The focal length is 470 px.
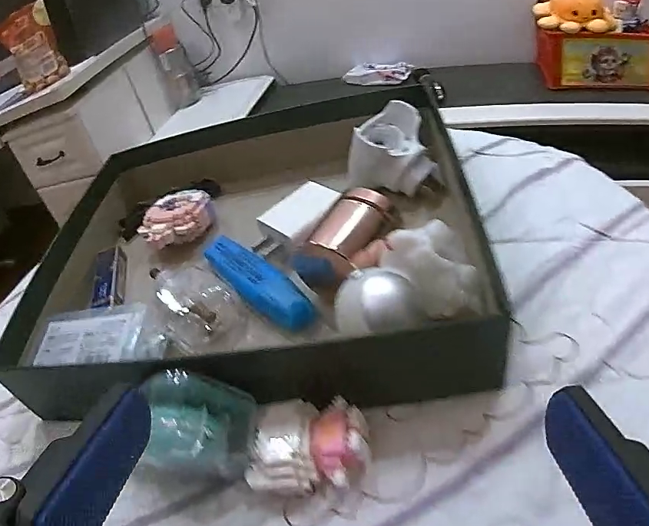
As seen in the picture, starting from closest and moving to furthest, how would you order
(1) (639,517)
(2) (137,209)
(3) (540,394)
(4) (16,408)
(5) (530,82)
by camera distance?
(1) (639,517) → (3) (540,394) → (4) (16,408) → (2) (137,209) → (5) (530,82)

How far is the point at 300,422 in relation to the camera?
19.6 cm

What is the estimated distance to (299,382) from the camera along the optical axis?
0.20 m

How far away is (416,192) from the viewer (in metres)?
0.33

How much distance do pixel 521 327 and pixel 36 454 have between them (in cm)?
29.0

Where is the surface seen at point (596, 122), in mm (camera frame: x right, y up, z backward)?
(615, 320, -917)

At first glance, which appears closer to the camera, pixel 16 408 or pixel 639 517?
pixel 639 517

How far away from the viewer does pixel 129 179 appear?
1.298 feet

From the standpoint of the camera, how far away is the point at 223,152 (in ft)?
1.25

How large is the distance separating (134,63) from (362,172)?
1158 mm

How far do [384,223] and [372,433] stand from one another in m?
0.11

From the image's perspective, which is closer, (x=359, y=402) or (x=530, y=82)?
(x=359, y=402)

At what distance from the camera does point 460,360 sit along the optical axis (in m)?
0.19

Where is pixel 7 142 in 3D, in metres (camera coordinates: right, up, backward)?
(-0.888, 0.332, -1.076)

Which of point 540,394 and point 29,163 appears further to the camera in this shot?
point 29,163

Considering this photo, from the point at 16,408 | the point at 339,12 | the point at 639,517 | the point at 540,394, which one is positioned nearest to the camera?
the point at 639,517

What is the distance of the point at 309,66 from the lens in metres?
1.36

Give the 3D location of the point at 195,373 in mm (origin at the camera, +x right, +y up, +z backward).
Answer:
(-56, -48, -195)

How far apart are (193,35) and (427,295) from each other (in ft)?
4.66

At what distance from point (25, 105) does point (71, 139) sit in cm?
16.0

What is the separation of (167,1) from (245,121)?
48.44 inches

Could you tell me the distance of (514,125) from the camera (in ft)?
3.20

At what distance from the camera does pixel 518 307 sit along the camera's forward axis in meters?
0.24
